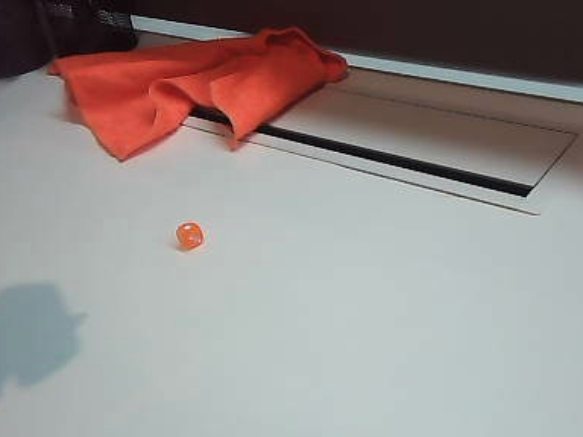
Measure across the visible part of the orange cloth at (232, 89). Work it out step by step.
Real span ≈ 22.5 cm
Edge pixels: (79, 110), (345, 74)
Span in the image = √((345 − 79)² + (110 − 74)²) = 268 px
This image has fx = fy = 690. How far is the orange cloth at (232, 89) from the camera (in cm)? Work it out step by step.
Depth = focal length × real span / span in the image = 690 × 22.5 / 268 = 57.9 cm
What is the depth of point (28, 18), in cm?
67.4
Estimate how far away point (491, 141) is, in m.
0.485
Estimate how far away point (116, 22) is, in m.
0.703
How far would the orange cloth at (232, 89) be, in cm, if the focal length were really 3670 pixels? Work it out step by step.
Depth = focal length × real span / span in the image = 3670 × 22.5 / 268 = 308.1 cm
